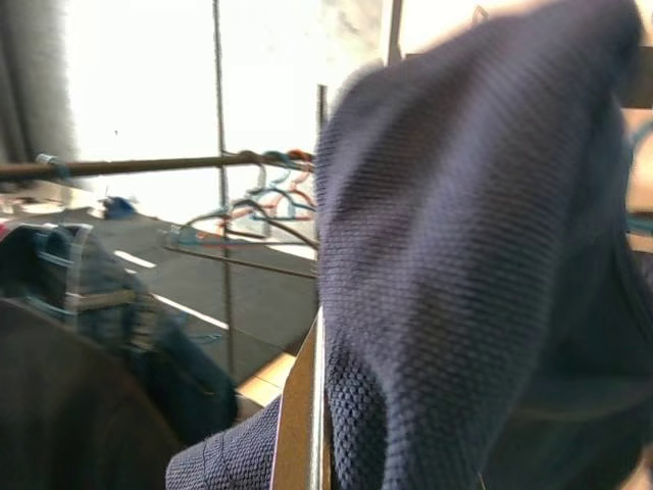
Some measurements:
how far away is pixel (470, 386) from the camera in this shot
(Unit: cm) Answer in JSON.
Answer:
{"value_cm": 7.3}
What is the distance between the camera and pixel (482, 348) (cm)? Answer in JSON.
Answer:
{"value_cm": 7.5}
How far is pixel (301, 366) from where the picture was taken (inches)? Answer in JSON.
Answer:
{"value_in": 2.8}
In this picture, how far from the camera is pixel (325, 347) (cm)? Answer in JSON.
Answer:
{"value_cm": 7.3}
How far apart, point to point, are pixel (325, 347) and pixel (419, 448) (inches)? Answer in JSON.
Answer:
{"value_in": 0.9}
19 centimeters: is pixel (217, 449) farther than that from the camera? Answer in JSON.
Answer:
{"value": false}
